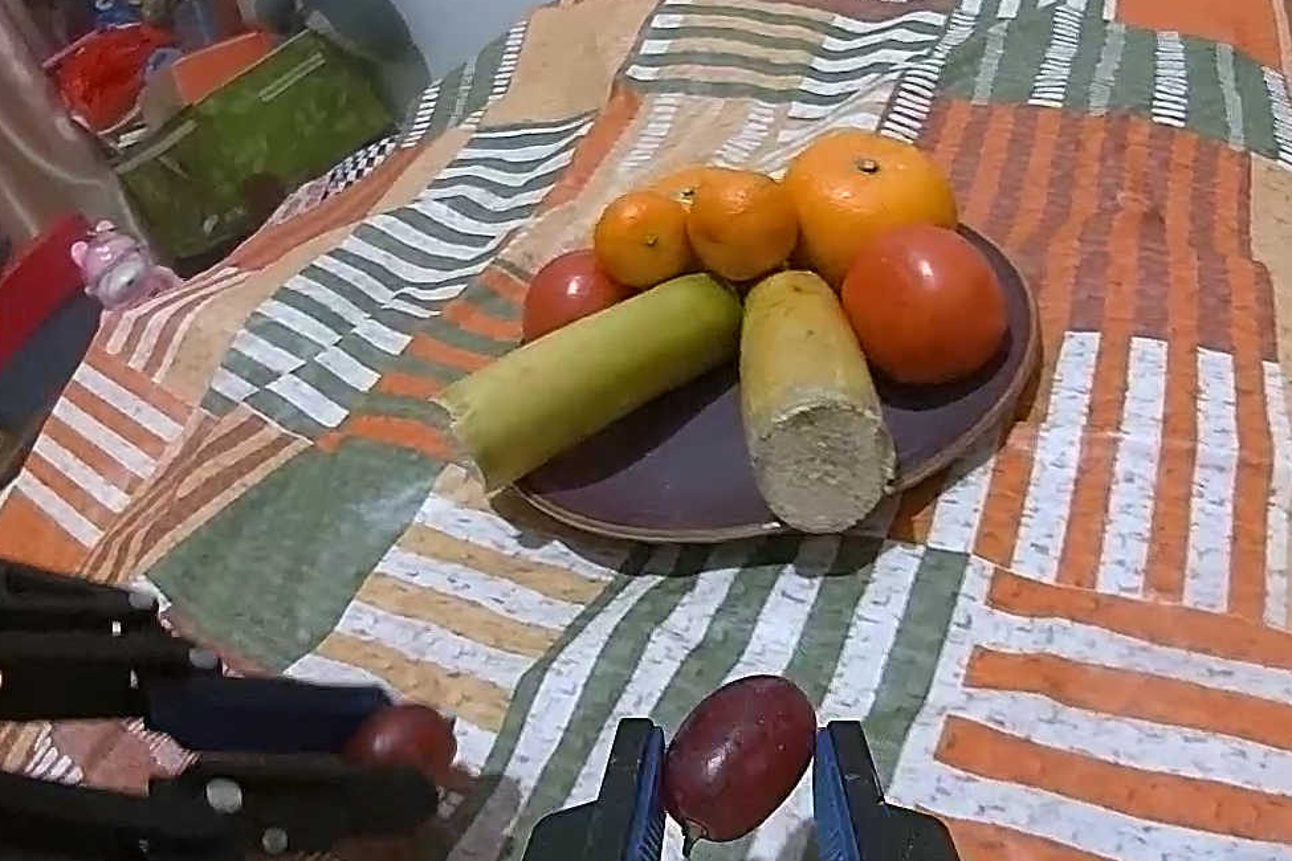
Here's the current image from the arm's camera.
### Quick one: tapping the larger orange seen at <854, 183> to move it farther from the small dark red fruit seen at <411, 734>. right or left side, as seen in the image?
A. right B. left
B.

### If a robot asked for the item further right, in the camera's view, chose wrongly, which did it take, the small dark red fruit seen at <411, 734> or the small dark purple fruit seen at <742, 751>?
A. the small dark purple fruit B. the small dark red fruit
B.

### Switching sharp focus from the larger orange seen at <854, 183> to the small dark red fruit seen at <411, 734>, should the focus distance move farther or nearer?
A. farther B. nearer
B.

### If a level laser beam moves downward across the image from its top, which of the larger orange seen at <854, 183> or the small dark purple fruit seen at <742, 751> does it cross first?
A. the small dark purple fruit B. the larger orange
B.

